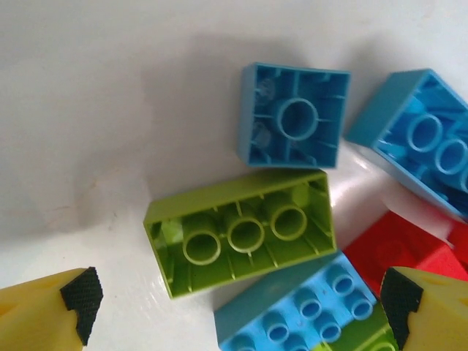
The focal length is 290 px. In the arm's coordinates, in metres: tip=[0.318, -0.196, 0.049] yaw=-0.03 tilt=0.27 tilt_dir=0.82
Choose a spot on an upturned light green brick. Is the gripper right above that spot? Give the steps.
Upturned light green brick: pixel (242, 230)
Spot straight below the gripper: (232, 259)
Gap right in the picture ≈ 0.005 m
Gap up in the picture ≈ 0.010 m
Picture right, in the arm's axes = (cos(yaw), sin(yaw)) = (cos(-0.03), sin(-0.03)) = (1.000, -0.030)
Picture up, in the arm's axes = (-sin(yaw), cos(yaw)) = (0.030, 1.000)
Move = gap right × picture right + gap up × picture up = 0.005 × (1.000, -0.030) + 0.010 × (0.030, 1.000) = (0.005, 0.010) m
New position = tip + move = (0.318, -0.196) + (0.005, 0.010) = (0.323, -0.186) m
Length of the move = √(0.005² + 0.010²) = 0.011 m
Lined up (within 0.02 m)? 0.011 < 0.02, so yes
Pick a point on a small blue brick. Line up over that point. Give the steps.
Small blue brick: pixel (294, 117)
Spot straight below the gripper: (232, 259)
Gap right in the picture ≈ 0.023 m
Gap up in the picture ≈ 0.051 m
Picture right, in the arm's axes = (cos(yaw), sin(yaw)) = (cos(-0.03), sin(-0.03)) = (1.000, -0.030)
Picture up, in the arm's axes = (-sin(yaw), cos(yaw)) = (0.030, 1.000)
Move = gap right × picture right + gap up × picture up = 0.023 × (1.000, -0.030) + 0.051 × (0.030, 1.000) = (0.025, 0.050) m
New position = tip + move = (0.318, -0.196) + (0.025, 0.050) = (0.343, -0.146) m
Length of the move = √(0.025² + 0.050²) = 0.056 m
Already lined up (within 0.02 m)? 0.056 ≥ 0.02, so no
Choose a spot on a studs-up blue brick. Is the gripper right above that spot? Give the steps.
Studs-up blue brick: pixel (299, 307)
Spot straight below the gripper: (232, 259)
Gap right in the picture ≈ 0.026 m
Gap up in the picture ≈ -0.022 m
Picture right, in the arm's axes = (cos(yaw), sin(yaw)) = (cos(-0.03), sin(-0.03)) = (1.000, -0.030)
Picture up, in the arm's axes = (-sin(yaw), cos(yaw)) = (0.030, 1.000)
Move = gap right × picture right + gap up × picture up = 0.026 × (1.000, -0.030) + (-0.022) × (0.030, 1.000) = (0.025, -0.023) m
New position = tip + move = (0.318, -0.196) + (0.025, -0.023) = (0.343, -0.219) m
Length of the move = √(0.025² + (-0.023)²) = 0.034 m
Lined up (within 0.02 m)? 0.034 ≥ 0.02, so no
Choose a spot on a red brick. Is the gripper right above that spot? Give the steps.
Red brick: pixel (398, 246)
Spot straight below the gripper: (232, 259)
Gap right in the picture ≈ 0.070 m
Gap up in the picture ≈ -0.002 m
Picture right, in the arm's axes = (cos(yaw), sin(yaw)) = (cos(-0.03), sin(-0.03)) = (1.000, -0.030)
Picture up, in the arm's axes = (-sin(yaw), cos(yaw)) = (0.030, 1.000)
Move = gap right × picture right + gap up × picture up = 0.070 × (1.000, -0.030) + (-0.002) × (0.030, 1.000) = (0.070, -0.004) m
New position = tip + move = (0.318, -0.196) + (0.070, -0.004) = (0.388, -0.200) m
Length of the move = √(0.070² + (-0.004)²) = 0.070 m
Lined up (within 0.02 m)? 0.070 ≥ 0.02, so no
